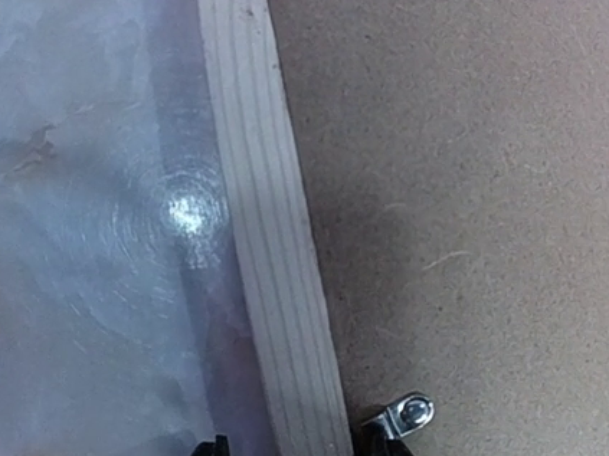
what is distance of point [166, 379] to the camera
(in millimetres)
106 millimeters
Can you estimate how far point [386, 154] is from the metal clip near [408, 413], in millimetres?
59 millimeters
How far would I have to move to get from point [608, 286] to point [316, 160] in a straight line, in millimetres?
82 millimeters
what depth is the metal clip near [408, 413] at
(in millimetres)
108 millimeters
Depth of point [377, 366] from the viewer, in millimetres?
109 millimeters
What's the camera depth reading for point [316, 160], in millimetres?
111 millimeters
From the camera, how far is point [386, 154], in millimetres?
112 millimeters
